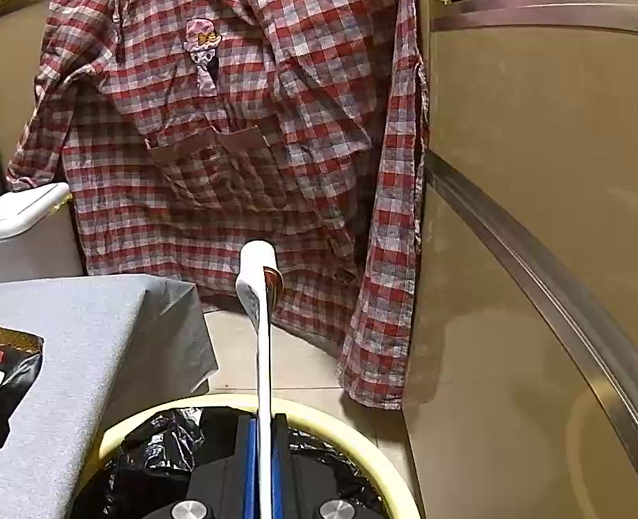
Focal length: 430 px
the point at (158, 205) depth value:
0.86 m
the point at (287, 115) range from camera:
0.54 m
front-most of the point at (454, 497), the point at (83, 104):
The point at (454, 497)
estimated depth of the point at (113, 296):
0.44 m
